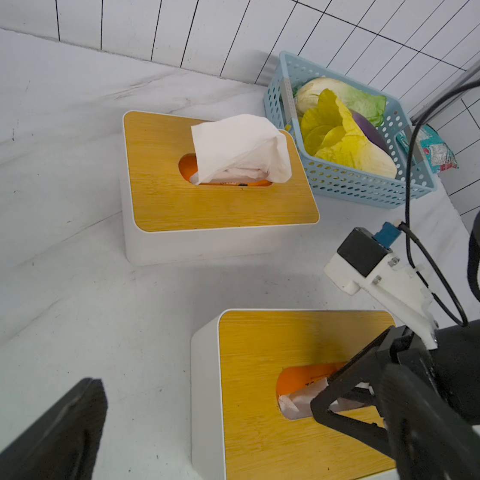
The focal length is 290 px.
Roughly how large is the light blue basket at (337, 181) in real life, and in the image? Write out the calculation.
True size ~ 29.5 cm
Edges: (264, 109), (407, 161)
Apparent size = sqrt((407 - 264)**2 + (161 - 109)**2) = 152 px
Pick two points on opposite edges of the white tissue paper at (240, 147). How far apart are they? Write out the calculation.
True size ~ 6.8 cm
Edges: (240, 114), (241, 182)
Apparent size = sqrt((241 - 240)**2 + (182 - 114)**2) = 68 px
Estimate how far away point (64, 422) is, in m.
0.075
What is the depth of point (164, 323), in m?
0.312
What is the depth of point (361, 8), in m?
0.503
